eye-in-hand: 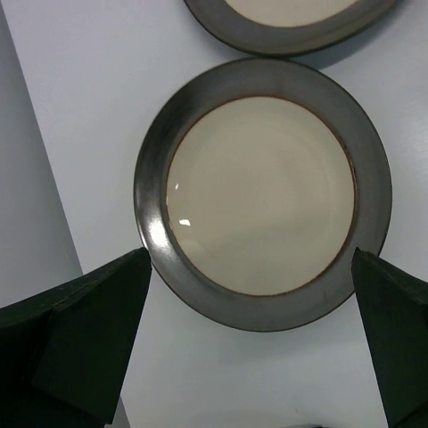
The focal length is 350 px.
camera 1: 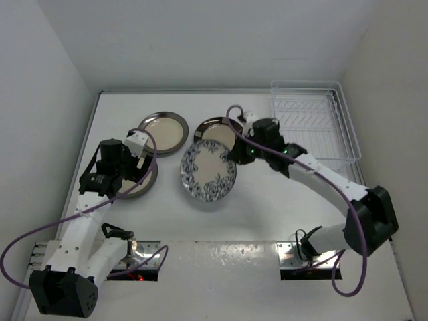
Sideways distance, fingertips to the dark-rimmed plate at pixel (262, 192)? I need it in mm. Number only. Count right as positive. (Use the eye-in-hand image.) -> +5
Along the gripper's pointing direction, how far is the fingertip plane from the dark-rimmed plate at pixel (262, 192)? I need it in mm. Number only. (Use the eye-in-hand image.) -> 130
